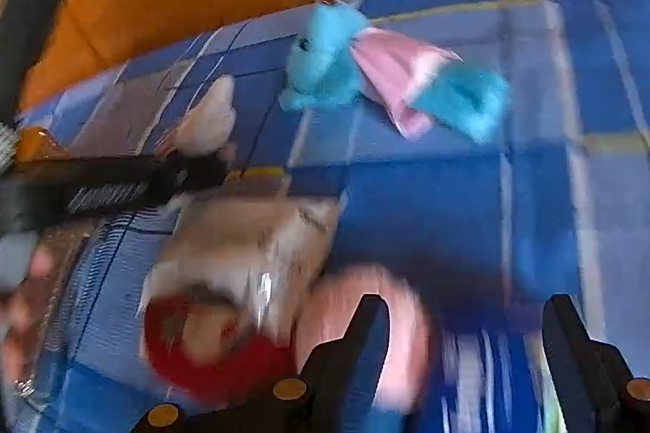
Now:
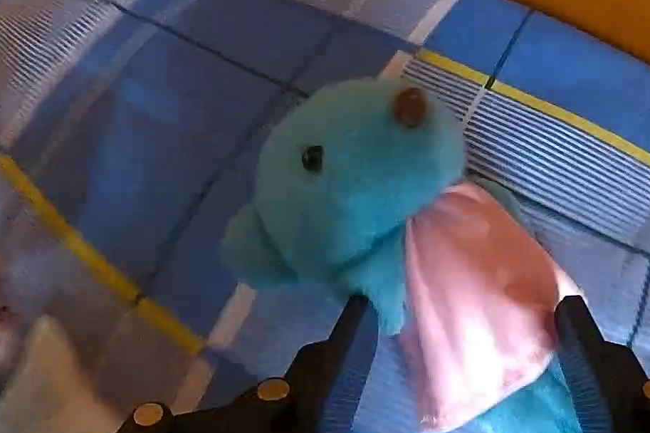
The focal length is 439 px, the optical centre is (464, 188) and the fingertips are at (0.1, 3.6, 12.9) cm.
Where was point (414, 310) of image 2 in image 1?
[369, 79]
